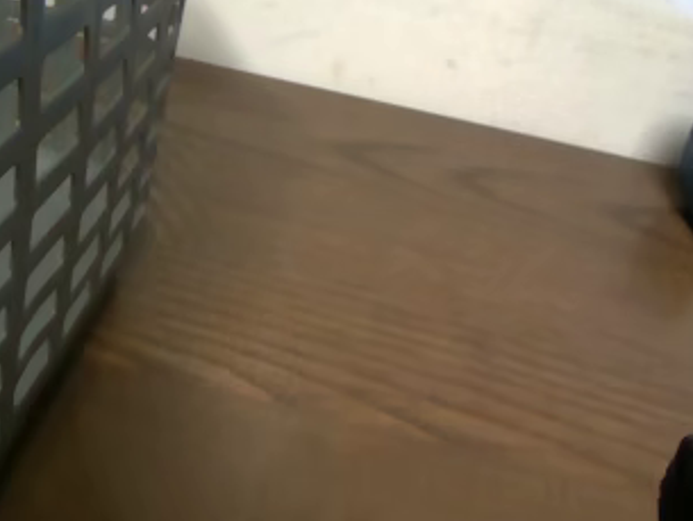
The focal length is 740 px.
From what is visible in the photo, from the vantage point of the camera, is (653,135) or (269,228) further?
(653,135)

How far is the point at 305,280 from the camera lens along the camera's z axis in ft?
1.32

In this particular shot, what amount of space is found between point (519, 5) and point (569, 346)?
0.29 m

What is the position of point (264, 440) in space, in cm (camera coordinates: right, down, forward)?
(-3.5, 7.4, 31.1)

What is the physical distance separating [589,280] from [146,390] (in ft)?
0.90

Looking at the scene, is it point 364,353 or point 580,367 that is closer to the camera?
point 364,353

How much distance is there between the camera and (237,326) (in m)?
0.36

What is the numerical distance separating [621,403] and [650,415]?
0.047 ft

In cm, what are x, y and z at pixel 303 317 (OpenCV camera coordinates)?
(-2.3, 2.8, 37.8)

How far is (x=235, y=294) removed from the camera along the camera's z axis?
0.38 metres

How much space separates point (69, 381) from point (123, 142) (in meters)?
0.12

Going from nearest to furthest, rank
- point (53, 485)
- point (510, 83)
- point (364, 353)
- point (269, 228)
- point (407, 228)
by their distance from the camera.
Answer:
point (53, 485), point (364, 353), point (269, 228), point (407, 228), point (510, 83)

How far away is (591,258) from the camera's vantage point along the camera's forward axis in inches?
18.79

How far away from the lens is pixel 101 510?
27.0 cm

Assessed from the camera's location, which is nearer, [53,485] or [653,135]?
[53,485]

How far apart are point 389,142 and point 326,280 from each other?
0.18m

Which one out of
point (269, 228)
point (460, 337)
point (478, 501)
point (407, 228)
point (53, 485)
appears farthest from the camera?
point (407, 228)

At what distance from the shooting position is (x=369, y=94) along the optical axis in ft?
2.02

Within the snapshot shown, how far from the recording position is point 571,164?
0.58 metres

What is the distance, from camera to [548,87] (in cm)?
59.3

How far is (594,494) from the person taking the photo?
32.5cm

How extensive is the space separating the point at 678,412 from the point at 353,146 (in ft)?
0.91

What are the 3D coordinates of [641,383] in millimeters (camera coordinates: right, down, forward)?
(151, 62, 390)
